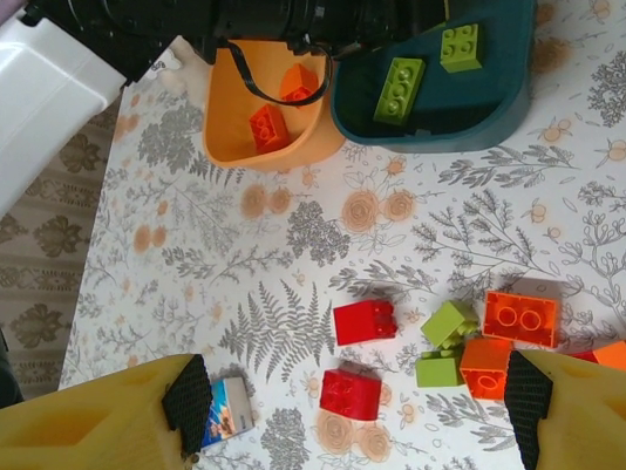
Question: Which way is the dark teal tub near 470,110 from the fingertips, left or right, and how far? Answer in a sentence.
Answer: The sideways correction needed to align the end effector with the dark teal tub near 470,110 is 10.2 centimeters right.

Question: Is the target, the orange tub near 317,137, left or right of where the fingers are? Answer in a sentence.
Answer: For alignment with the orange tub near 317,137, the direction of travel is left.

Question: What's the approach distance from the fingertips to the dark teal tub near 470,110? Answer in a sentence.
Answer: Along the tool axis, the dark teal tub near 470,110 sits beyond the tool tip by 31.5 centimeters.

